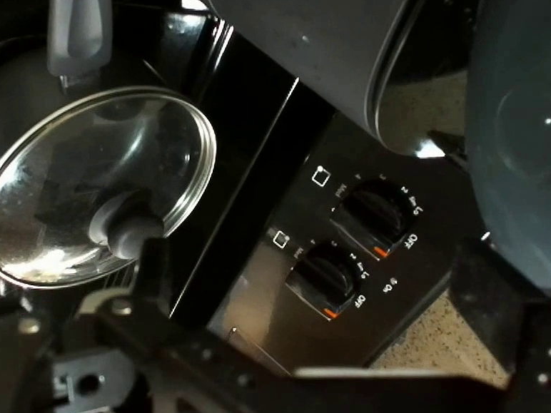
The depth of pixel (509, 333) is 14 cm.
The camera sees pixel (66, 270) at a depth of 42 cm.
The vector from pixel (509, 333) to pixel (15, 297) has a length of 58 cm.
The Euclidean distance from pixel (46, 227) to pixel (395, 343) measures 29 cm.
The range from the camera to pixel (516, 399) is 8 cm.
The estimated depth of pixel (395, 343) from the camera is 43 cm.
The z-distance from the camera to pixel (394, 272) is 41 cm.
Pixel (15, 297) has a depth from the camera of 58 cm.
